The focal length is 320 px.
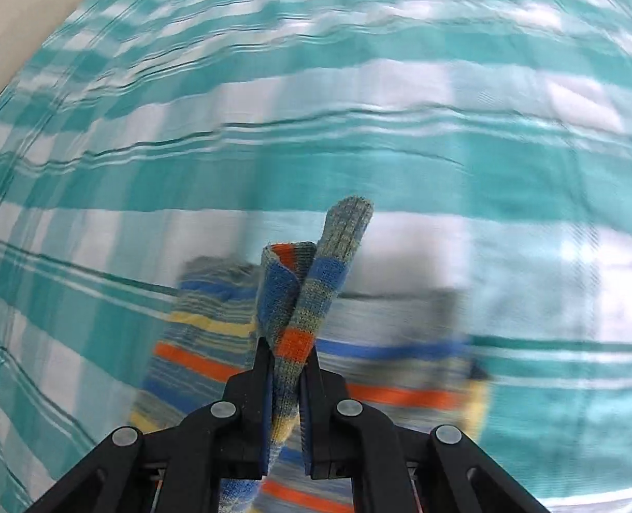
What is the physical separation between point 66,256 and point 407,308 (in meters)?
0.368

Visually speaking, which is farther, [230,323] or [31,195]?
[31,195]

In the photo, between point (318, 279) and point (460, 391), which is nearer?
point (318, 279)

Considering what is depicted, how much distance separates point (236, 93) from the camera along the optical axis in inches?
11.45

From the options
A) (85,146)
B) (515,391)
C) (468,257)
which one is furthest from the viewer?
(85,146)

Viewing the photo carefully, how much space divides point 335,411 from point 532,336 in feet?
0.415

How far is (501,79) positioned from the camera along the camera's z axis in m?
0.195

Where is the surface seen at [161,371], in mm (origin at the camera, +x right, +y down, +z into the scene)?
(-110, 84, 199)

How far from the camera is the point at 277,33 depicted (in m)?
0.328

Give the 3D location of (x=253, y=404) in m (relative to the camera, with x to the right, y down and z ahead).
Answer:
(-0.016, 0.039, 0.077)

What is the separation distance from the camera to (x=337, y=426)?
71mm

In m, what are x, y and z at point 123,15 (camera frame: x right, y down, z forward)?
(-0.516, -0.693, 0.574)

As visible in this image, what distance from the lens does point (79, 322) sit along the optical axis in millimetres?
248

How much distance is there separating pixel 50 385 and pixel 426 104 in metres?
0.446

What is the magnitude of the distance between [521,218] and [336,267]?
128 mm

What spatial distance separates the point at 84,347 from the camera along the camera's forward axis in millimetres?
234

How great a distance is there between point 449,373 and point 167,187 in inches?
10.71

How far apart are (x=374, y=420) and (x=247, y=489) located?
0.212 feet

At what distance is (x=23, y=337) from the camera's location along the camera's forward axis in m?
0.277

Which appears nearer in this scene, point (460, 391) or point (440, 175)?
point (460, 391)

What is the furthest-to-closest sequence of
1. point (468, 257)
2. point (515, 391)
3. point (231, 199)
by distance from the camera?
point (231, 199), point (468, 257), point (515, 391)

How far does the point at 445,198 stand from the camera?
0.591 ft

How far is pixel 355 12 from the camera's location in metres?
0.298
